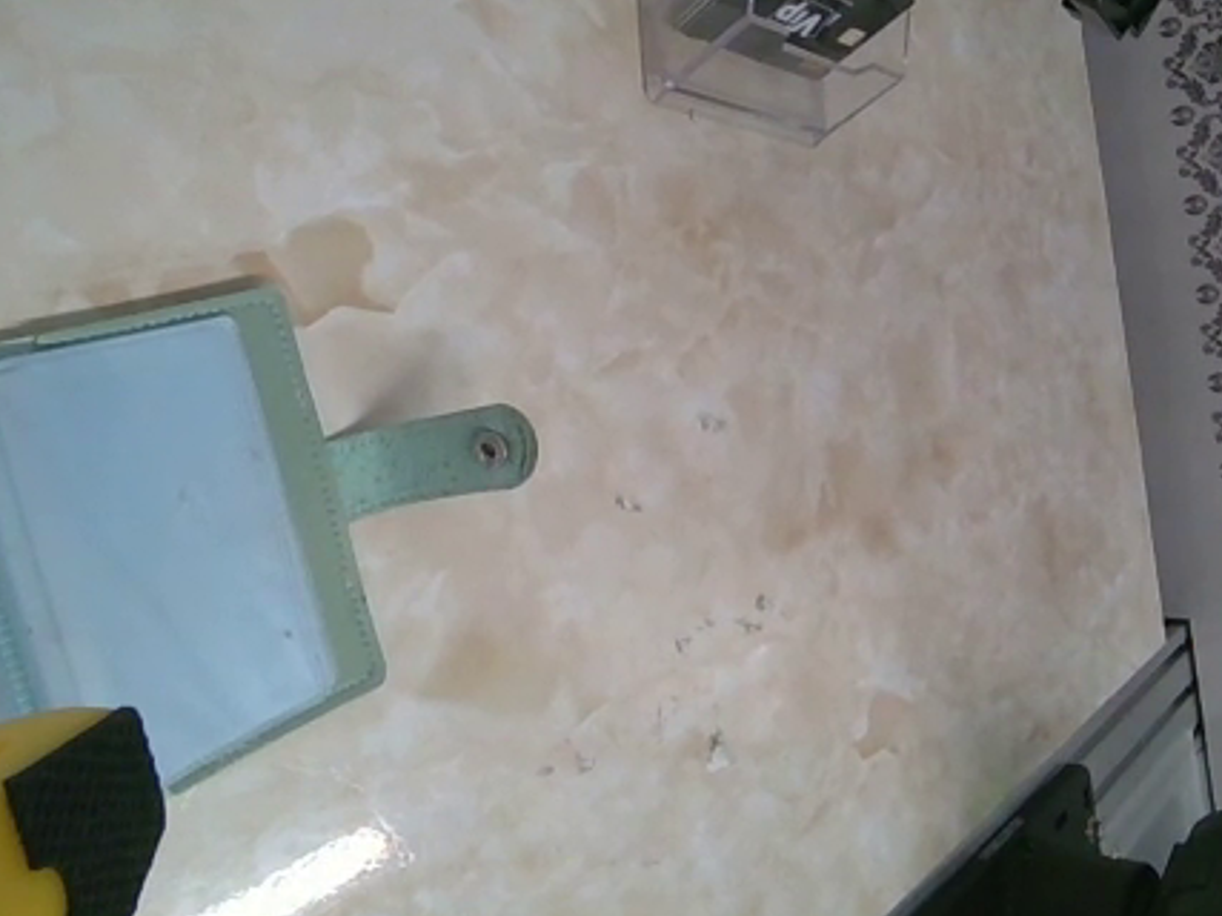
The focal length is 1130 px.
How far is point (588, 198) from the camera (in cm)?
36.8
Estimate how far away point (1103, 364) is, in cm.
70.2
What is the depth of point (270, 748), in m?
0.267
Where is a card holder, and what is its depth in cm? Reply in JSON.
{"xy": [118, 493], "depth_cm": 23.8}
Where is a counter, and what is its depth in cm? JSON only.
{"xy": [227, 10], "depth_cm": 27.8}
